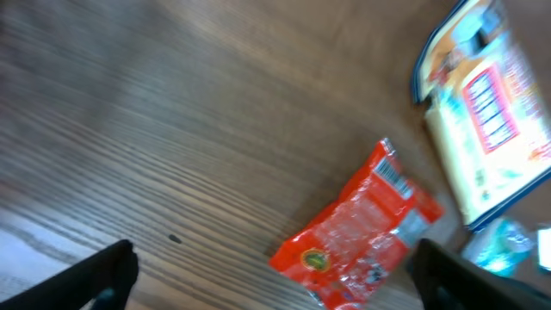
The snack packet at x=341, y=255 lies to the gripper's right.
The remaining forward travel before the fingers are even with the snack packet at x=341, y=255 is 13.2 centimetres.
